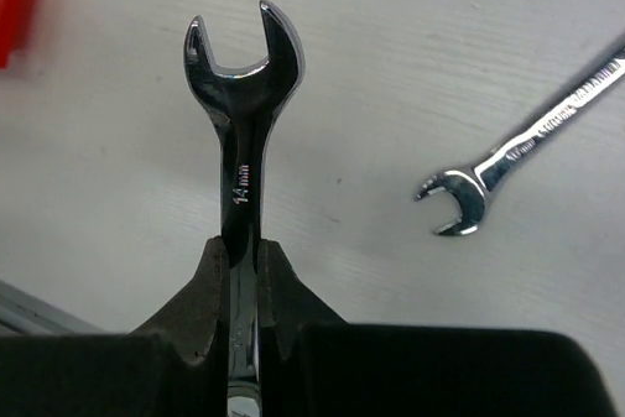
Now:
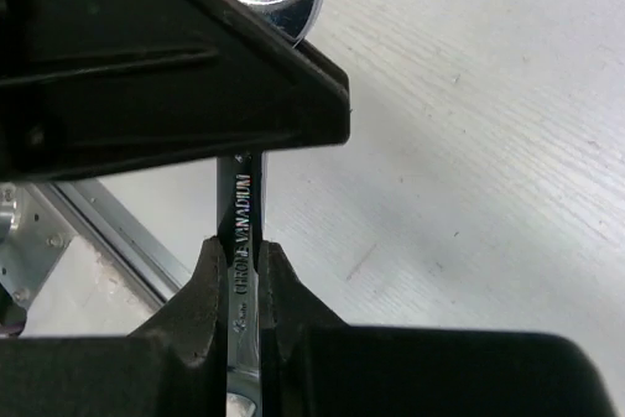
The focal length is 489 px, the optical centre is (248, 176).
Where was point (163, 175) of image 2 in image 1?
[35, 233]
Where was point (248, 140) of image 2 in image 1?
moved
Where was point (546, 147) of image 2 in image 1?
[391, 57]
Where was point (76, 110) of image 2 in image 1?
out of view
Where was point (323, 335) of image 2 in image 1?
on the gripper
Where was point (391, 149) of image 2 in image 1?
hidden
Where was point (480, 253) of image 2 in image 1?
[370, 191]
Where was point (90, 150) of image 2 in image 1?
out of view
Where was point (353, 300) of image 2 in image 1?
hidden
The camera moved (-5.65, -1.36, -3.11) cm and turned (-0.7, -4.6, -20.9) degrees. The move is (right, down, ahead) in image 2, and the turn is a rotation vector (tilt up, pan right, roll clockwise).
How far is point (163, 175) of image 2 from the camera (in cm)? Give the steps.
Match in image 1: (35, 233)
Lens distortion: small
With the camera's turn undone = (35, 233) rotated by (0.7, 4.6, 20.9) degrees = (75, 155)
Parallax in x = 75 - 163 = -88 px
Pixels from centre = 75 - 248 = -173 px
Depth = (focal length * move right - pixels from centre * move ahead) / parallax = (489 * (-5.65) - (-173) * (-3.11)) / (-88) = (-2762.85 - 538.03) / (-88) = -3300.88 / (-88) = 37.5 cm
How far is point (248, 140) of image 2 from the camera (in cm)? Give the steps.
Match in image 1: it moved, so can't triangulate
Depth ≈ 11.3 cm
